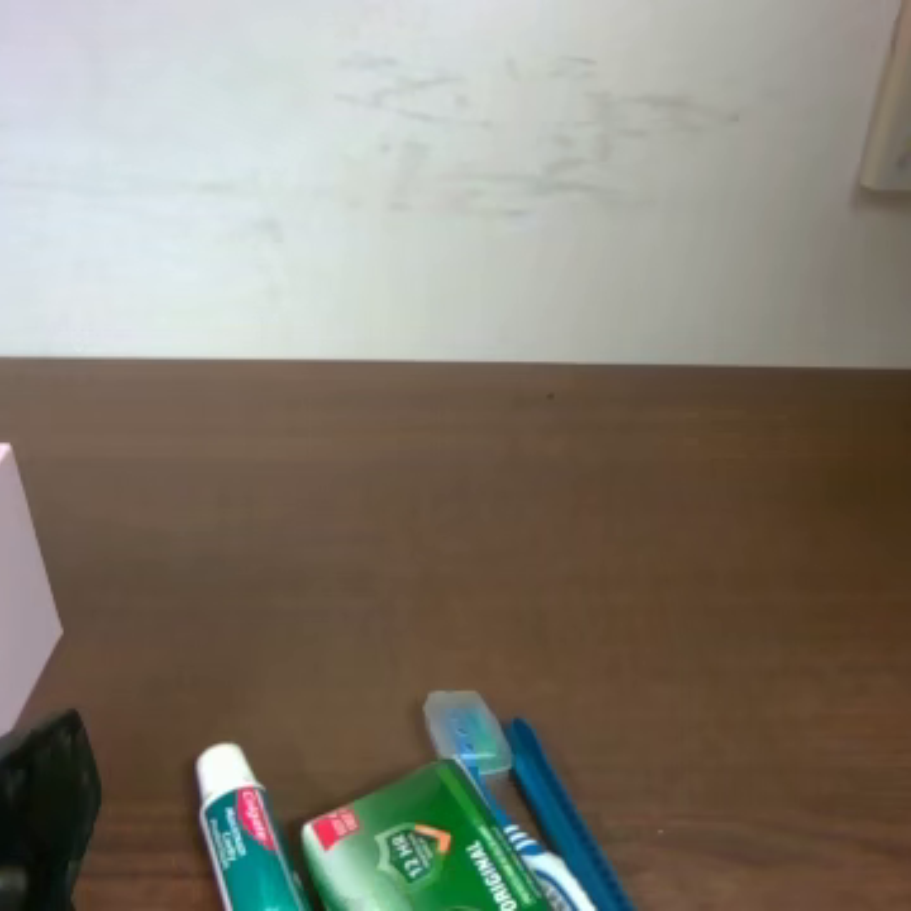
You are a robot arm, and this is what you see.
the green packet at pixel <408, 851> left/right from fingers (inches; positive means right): -1
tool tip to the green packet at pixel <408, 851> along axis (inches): 4
